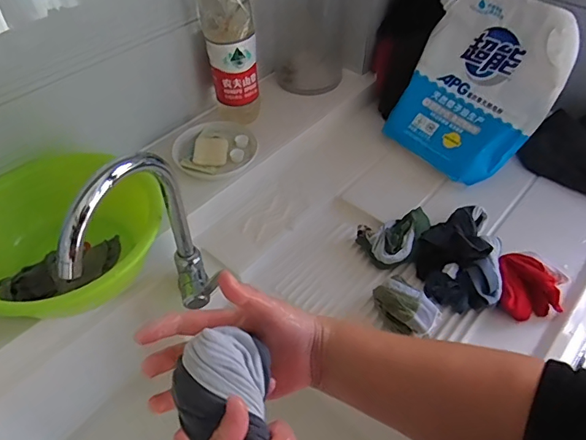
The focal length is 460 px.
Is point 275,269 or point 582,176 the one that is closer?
point 275,269

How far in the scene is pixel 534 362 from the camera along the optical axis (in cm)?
36.7

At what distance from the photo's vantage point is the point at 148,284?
754mm

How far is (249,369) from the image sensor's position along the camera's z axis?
1.105ft

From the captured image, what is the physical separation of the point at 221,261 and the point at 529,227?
2.129ft

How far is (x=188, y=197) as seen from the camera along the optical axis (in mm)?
798

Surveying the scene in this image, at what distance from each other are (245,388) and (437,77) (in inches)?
31.11

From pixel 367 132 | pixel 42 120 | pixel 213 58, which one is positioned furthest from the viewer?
pixel 367 132

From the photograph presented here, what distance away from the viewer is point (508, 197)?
0.967 meters

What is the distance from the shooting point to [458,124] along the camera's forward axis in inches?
35.29

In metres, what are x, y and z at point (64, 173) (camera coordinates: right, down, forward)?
(-0.347, -0.071, 0.697)

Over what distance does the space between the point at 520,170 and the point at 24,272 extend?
90.1cm

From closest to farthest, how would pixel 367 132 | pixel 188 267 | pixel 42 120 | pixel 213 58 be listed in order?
pixel 188 267 → pixel 42 120 → pixel 213 58 → pixel 367 132

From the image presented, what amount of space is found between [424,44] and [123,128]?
0.608m

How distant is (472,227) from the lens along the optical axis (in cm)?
75.1

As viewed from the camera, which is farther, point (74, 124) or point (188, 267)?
point (74, 124)

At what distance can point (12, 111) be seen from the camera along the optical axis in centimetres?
73.7

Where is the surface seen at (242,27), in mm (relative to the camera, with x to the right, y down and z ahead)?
(-88, -336, 807)

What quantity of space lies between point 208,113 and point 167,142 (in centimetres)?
12.3

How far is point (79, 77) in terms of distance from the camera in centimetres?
78.2

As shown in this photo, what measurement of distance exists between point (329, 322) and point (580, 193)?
2.348 ft

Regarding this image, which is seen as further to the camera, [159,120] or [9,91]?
[159,120]

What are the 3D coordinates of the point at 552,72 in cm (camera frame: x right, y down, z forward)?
(43.8, -24.9, 78.0)
